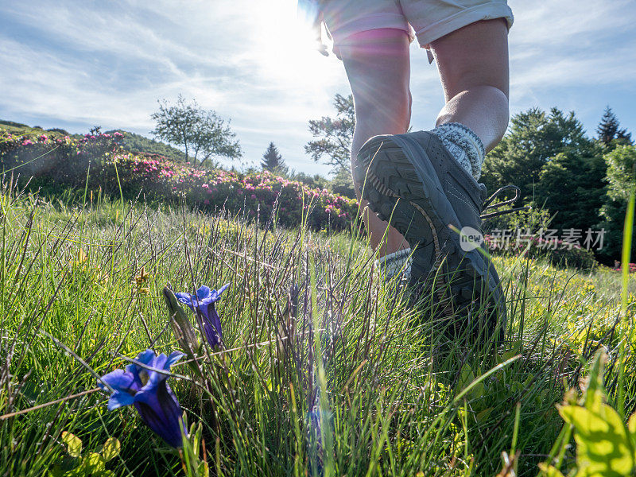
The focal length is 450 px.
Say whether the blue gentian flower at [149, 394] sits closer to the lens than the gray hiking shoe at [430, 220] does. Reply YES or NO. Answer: YES
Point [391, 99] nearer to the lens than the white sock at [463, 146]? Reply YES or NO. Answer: NO
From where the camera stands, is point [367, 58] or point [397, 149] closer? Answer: point [397, 149]
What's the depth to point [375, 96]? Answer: 65 cm
